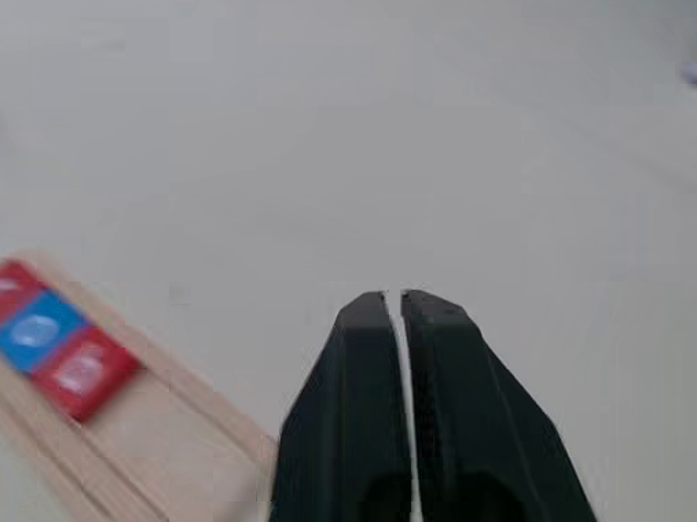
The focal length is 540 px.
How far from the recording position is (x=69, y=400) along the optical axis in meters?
0.208

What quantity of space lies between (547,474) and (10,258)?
276mm

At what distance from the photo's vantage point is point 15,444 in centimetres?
20.2

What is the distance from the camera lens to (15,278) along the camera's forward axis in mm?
250

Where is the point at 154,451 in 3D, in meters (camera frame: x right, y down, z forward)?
(-0.072, 0.071, 0.198)

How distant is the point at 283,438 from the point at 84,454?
0.540 ft

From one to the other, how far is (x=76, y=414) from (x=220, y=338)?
62 mm

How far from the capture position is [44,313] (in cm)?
23.5

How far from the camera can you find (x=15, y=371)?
0.718 ft

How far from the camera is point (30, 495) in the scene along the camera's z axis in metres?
0.190

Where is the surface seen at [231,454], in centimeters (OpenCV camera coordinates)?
(-4.3, 7.1, 19.8)

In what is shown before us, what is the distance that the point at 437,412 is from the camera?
68 millimetres

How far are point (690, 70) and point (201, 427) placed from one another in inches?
14.33

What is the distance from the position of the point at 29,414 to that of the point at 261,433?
0.303 ft

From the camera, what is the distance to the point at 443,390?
0.227ft

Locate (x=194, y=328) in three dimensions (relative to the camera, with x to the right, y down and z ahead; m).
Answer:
(-0.067, 0.030, 0.235)

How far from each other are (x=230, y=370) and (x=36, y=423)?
76 mm

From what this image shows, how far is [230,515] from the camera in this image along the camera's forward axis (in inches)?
7.21
